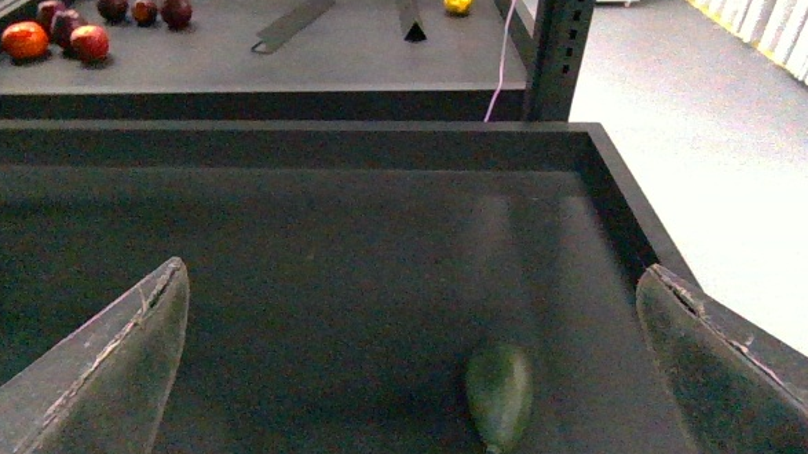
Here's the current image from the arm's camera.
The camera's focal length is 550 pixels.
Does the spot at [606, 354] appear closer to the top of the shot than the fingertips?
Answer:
No.
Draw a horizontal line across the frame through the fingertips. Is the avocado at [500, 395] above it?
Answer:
No.
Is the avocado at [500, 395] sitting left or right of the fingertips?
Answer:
Going by the photo, right.
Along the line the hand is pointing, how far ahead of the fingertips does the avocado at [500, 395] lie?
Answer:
About 8.8 inches, forward only.
